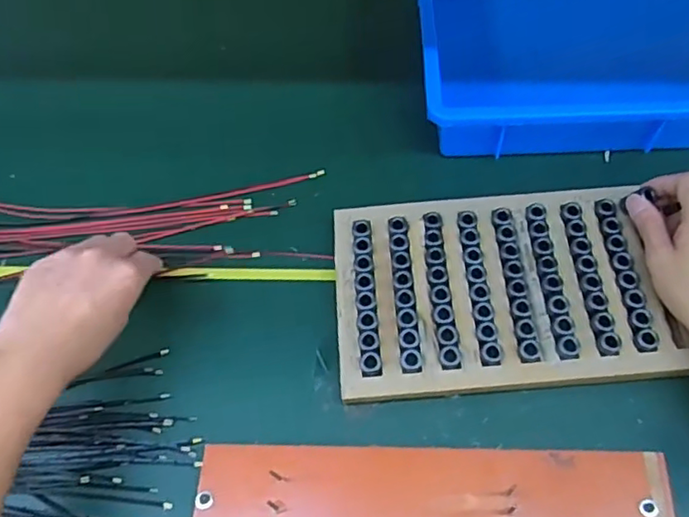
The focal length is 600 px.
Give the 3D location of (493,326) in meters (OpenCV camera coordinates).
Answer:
(0.119, 0.054, 0.473)

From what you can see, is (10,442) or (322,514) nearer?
(10,442)

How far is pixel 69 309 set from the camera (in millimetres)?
438

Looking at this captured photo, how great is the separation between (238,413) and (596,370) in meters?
0.284

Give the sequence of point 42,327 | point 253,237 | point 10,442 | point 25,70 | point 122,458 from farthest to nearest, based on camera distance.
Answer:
point 25,70 → point 253,237 → point 122,458 → point 42,327 → point 10,442

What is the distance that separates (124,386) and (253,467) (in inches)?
5.13

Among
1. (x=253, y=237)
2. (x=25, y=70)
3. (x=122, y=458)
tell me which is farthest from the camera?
(x=25, y=70)

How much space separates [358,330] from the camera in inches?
19.18

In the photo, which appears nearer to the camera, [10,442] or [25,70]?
[10,442]

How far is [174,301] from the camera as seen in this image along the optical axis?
536mm

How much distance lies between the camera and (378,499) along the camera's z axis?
442 mm

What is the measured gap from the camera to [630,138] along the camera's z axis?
535 mm

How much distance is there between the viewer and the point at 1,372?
0.402 m

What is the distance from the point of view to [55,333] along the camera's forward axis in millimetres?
427

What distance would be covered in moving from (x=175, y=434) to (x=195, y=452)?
0.073 feet

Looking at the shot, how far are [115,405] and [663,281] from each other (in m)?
0.443

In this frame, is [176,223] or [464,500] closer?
[464,500]

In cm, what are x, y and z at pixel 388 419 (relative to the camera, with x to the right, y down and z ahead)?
(3.6, 12.7, 47.8)

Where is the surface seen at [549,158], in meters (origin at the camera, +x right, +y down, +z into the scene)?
(0.204, -0.099, 0.578)

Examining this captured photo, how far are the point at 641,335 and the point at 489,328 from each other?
11.8cm

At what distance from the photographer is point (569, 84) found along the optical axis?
59.5cm

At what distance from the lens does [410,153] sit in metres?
0.594

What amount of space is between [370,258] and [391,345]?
80 millimetres
